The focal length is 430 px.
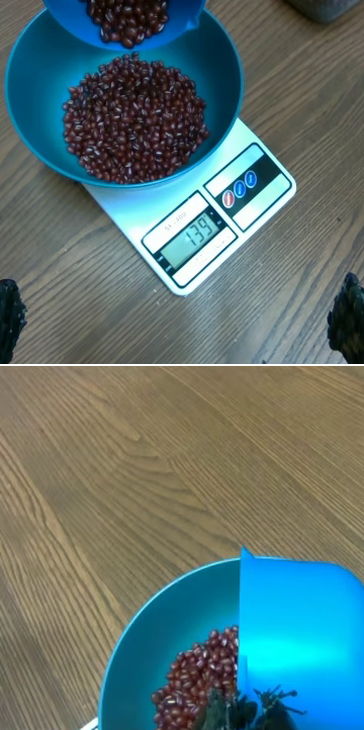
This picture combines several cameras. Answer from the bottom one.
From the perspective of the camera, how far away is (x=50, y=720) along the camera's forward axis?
1.130 feet

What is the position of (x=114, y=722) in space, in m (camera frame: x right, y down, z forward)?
(-0.036, 0.097, 0.242)

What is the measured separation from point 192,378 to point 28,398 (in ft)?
0.67

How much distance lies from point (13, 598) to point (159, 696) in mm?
195

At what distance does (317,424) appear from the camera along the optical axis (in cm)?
45.3

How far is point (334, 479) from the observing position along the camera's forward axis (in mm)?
409

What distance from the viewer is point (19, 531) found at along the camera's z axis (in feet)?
1.49

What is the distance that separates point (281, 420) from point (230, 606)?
26.1cm

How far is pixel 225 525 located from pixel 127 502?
4.16 inches

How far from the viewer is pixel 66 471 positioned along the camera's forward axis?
0.49m

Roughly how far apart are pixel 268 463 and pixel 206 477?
6.7 cm

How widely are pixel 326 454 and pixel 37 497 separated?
30.5 cm

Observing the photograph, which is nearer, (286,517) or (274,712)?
(274,712)

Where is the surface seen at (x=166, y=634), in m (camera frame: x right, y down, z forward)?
(-0.009, 0.058, 0.286)

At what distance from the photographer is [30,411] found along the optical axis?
1.816 feet

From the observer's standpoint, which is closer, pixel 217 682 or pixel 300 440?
pixel 217 682

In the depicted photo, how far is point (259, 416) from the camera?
47.6 centimetres

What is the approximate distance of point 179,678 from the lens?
0.29 meters

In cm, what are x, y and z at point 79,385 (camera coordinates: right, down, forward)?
(-12.4, -20.2, 56.4)

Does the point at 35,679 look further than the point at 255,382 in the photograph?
No

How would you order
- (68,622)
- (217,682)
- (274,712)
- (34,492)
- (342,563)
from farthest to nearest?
1. (34,492)
2. (68,622)
3. (342,563)
4. (217,682)
5. (274,712)

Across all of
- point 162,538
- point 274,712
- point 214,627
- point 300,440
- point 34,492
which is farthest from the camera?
point 34,492

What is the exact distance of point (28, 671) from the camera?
371mm
